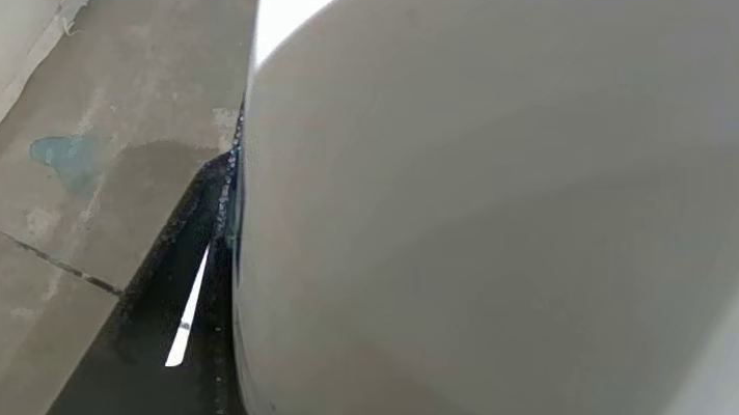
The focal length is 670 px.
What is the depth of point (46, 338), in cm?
23.9
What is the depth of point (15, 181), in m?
0.254
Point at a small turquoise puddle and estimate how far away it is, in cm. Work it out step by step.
Location: (64, 153)
Edge pixels: (40, 163), (93, 163)
Span in pixels = 93 - 40 = 53 px
True span ≈ 2.0 cm
Depth = focal length · true span / span in pixels = 670 · 2.0 / 53 = 25.3 cm
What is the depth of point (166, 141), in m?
0.272
